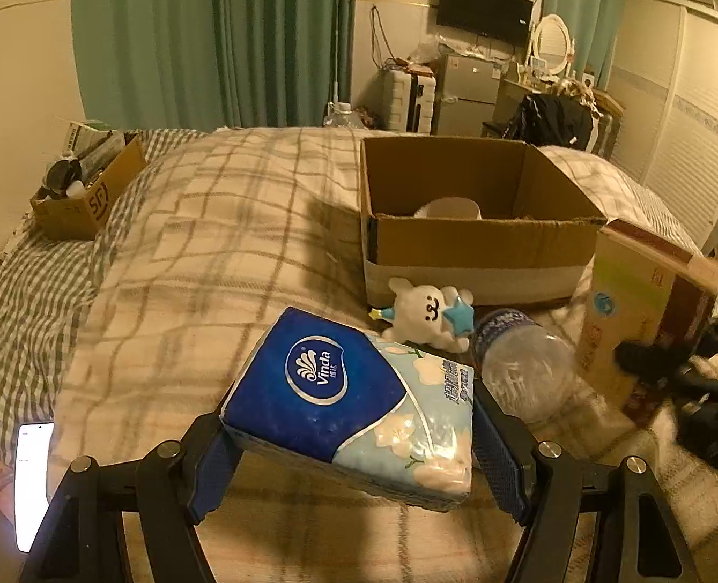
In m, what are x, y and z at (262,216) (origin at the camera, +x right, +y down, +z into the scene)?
(-0.099, -0.077, 0.322)

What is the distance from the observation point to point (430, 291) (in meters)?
0.242

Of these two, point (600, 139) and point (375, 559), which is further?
point (600, 139)

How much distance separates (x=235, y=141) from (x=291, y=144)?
0.307ft

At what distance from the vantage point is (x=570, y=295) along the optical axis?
288 millimetres

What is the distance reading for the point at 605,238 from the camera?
0.430ft

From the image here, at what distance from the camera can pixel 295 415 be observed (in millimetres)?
81

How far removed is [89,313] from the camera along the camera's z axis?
22.7 cm

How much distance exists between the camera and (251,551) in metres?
0.091

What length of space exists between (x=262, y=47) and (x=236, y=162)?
2.129 m

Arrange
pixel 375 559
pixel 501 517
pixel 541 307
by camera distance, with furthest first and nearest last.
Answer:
pixel 541 307 → pixel 501 517 → pixel 375 559

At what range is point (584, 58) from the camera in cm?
172.8

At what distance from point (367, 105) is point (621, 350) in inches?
96.36

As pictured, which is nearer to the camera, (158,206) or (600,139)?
(158,206)

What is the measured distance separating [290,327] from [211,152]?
0.399 meters

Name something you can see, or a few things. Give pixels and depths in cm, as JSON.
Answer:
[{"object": "cardboard box", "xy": [478, 247], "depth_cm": 24.0}, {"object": "bed", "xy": [199, 252], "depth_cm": 26.1}, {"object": "white cup", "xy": [449, 209], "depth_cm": 36.9}]

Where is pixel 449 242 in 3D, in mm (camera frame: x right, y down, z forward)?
(67, -37, 237)

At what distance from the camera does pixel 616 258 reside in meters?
0.127
